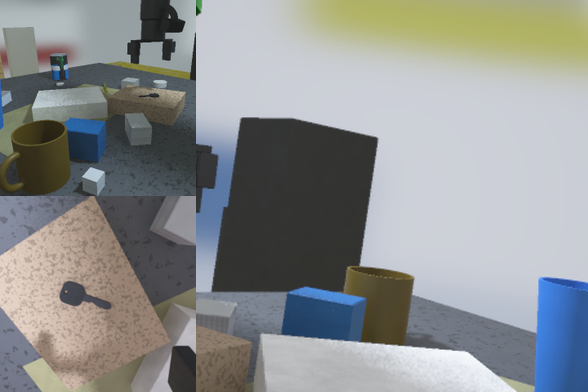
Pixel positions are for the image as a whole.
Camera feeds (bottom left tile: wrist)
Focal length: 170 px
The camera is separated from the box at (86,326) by 18.1 cm.
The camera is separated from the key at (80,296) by 16.5 cm.
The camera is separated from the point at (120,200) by 18.3 cm.
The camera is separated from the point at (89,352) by 19.2 cm.
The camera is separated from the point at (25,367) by 24.7 cm.
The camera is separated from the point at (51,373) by 25.3 cm.
